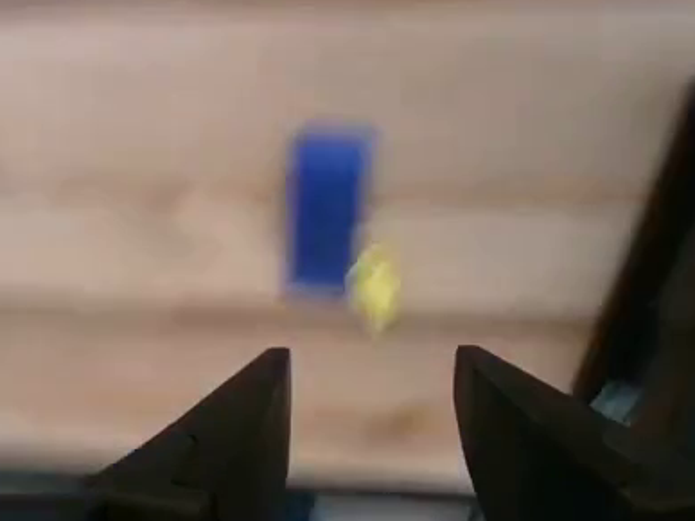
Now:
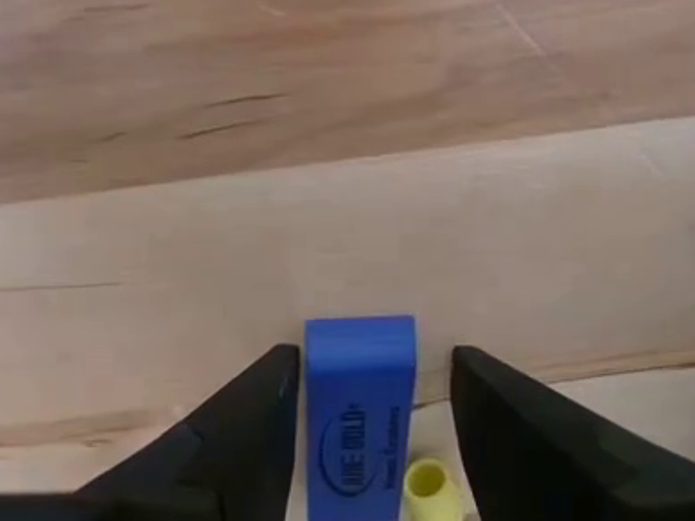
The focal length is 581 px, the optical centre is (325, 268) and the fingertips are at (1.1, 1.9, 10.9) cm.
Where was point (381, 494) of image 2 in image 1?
[336, 269]
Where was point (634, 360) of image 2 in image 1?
[531, 198]
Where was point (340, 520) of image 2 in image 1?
[308, 279]
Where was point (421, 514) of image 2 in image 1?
[363, 293]
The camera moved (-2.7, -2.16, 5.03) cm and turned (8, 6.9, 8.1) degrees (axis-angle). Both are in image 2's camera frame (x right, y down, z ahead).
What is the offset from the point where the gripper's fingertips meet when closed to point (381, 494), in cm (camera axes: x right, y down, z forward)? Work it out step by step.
Match in image 1: (336, 269)
Lens distortion: small
Corrected for the turn = (336, 269) rotated by (-8, -6.9, -8.1) degrees = (272, 354)
Disparity in y = 354 - 494 = -140 px
Pixels from centre = 354 - 268 = 86 px
Depth = (focal length * move down - pixels from centre * move ahead) / disparity = (581 * (-2.16) - 86 * 5.03) / (-140) = (-1254.96 - 432.58) / (-140) = -1687.54 / (-140) = 12.1 cm
Right of the camera = (x - centre x) * depth / focal length = (381 - 325) * 12.1 / 581 = 1.2 cm
Down from the camera = (y - centre y) * depth / focal length = (494 - 268) * 12.1 / 581 = 4.7 cm
Offset = (right, down, depth) - fingertips = (1.2, 4.7, 12.1) - (1.1, 1.9, 10.9) = (0.1, 2.8, 1.2) cm
Between the fingers? no
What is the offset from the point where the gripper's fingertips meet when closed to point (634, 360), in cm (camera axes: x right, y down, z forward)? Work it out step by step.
Match in image 1: (531, 198)
Lens distortion: small
Corrected for the turn = (531, 198) rotated by (-8, -6.9, -8.1) degrees = (448, 258)
Disparity in x = 448 - 634 = -186 px
Pixels from centre = 448 - 325 = 123 px
Depth = (focal length * move right - pixels from centre * move ahead) / disparity = (581 * (-2.7) - 123 * 5.03) / (-186) = (-1568.7 - 618.69) / (-186) = -2187.39 / (-186) = 11.8 cm
Right of the camera = (x - centre x) * depth / focal length = (634 - 325) * 11.8 / 581 = 6.3 cm
Down from the camera = (y - centre y) * depth / focal length = (360 - 268) * 11.8 / 581 = 1.9 cm
Offset = (right, down, depth) - fingertips = (6.3, 1.9, 11.8) - (1.1, 1.9, 10.9) = (5.2, 0.0, 0.9) cm
Between the fingers? no
